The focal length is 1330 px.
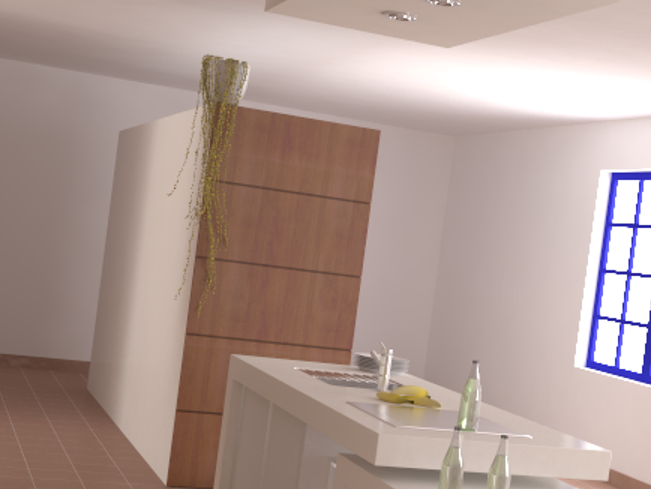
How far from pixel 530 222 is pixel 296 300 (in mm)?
3883

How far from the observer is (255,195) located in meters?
7.04

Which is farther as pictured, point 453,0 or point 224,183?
point 224,183

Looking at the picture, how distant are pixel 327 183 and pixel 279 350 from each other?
92 cm

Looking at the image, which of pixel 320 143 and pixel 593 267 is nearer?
pixel 320 143

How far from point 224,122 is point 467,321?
16.7 ft

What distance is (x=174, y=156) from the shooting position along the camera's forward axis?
795 centimetres

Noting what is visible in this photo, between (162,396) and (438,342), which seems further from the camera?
(438,342)

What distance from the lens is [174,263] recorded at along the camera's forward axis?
24.7 feet

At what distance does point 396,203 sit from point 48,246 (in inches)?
121

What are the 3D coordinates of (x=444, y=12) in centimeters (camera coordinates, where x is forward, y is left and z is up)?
(548, -49, 95)

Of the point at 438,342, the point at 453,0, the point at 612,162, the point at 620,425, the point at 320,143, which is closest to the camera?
the point at 453,0

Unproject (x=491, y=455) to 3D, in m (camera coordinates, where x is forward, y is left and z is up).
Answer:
(4.19, -0.53, -0.67)

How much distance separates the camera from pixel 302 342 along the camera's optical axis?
714cm

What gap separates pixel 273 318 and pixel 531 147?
4255 mm

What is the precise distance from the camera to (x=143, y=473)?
727 cm

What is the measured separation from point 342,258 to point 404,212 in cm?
513

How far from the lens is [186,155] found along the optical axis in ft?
22.9

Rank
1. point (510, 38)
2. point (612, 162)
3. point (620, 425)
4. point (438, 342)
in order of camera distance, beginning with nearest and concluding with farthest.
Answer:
1. point (510, 38)
2. point (620, 425)
3. point (612, 162)
4. point (438, 342)

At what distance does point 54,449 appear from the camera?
7700 mm

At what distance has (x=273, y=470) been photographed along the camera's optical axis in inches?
211

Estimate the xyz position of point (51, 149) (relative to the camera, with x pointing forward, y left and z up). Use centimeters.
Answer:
(1140, 225, 78)

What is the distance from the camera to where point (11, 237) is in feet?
37.2
